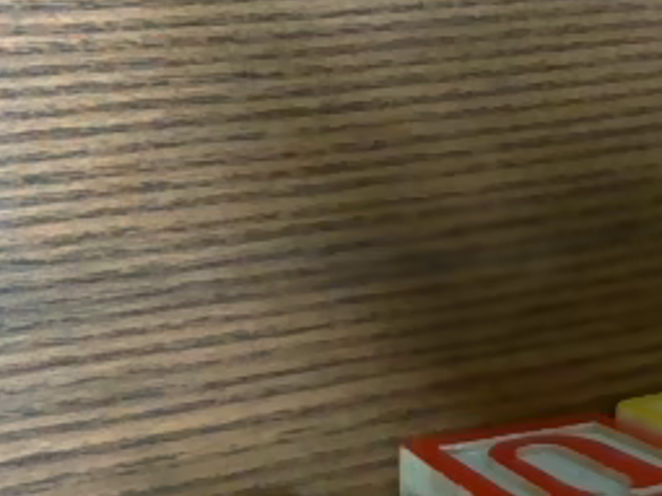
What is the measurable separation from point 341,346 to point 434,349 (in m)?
0.012

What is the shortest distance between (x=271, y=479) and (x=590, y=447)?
0.037 m

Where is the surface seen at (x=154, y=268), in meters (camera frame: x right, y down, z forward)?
(-0.020, 0.002, 0.094)

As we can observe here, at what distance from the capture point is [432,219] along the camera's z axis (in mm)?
104

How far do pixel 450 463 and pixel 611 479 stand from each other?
0.017 meters

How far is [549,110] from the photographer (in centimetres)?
10.8

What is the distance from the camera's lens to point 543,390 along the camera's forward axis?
11.0cm

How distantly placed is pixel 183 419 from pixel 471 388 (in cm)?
3.6

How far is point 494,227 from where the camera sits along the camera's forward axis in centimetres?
10.6

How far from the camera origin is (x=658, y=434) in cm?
10.0

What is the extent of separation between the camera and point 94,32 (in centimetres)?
9.0

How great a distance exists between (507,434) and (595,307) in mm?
21

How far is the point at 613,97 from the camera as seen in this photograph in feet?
0.363

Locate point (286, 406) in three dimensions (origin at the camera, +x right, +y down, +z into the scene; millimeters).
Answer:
(-5, 19, 99)

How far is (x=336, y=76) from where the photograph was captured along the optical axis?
0.099 m

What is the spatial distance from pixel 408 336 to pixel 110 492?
39 mm

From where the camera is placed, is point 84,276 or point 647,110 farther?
point 647,110

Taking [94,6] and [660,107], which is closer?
[94,6]

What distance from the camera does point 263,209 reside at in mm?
97

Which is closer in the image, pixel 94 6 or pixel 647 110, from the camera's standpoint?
pixel 94 6

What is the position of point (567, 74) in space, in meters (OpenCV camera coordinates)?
(0.030, -0.022, 0.108)
